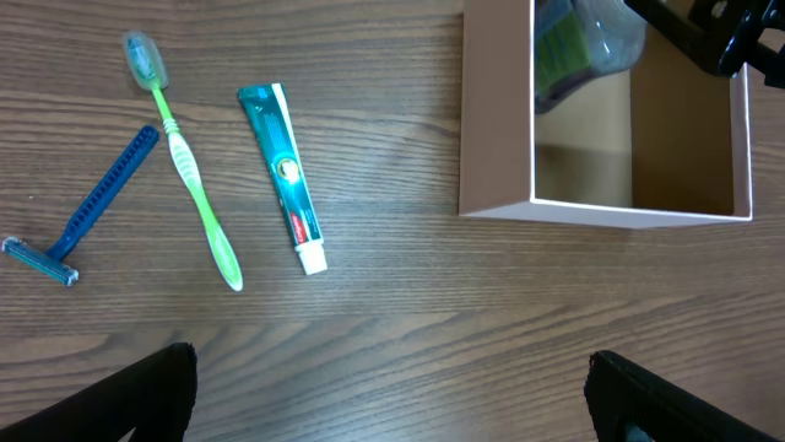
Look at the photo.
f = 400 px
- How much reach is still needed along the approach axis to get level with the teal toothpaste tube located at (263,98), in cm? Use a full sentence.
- Along where the gripper points, the separation between its tips and the teal toothpaste tube located at (263,98) is 23.2 cm.
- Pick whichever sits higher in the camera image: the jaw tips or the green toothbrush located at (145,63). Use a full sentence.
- In the camera image, the green toothbrush located at (145,63) appears higher than the jaw tips.
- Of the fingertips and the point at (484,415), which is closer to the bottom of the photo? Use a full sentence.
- The point at (484,415) is nearer the bottom of the photo than the fingertips.
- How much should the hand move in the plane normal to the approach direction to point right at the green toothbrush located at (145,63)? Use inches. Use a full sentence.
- In gripper coordinates, pointing the fingers straight at the green toothbrush located at (145,63) calls for a shift of 6.5 in to the left and 2.0 in up.
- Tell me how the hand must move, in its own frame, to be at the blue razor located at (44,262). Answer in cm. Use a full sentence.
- The TCP reaches the blue razor located at (44,262) after a tool-frame translation of 21.3 cm to the left, 5.6 cm down and 13.5 cm forward.
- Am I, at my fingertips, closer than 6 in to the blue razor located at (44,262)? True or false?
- False
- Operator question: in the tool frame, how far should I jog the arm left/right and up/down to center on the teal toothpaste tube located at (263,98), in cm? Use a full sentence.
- The alignment correction needed for the teal toothpaste tube located at (263,98) in the gripper's frame is 9.6 cm to the left and 2.5 cm up.
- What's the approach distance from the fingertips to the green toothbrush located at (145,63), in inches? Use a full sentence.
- The along-axis distance from the fingertips to the green toothbrush located at (145,63) works out to 8.3 in.
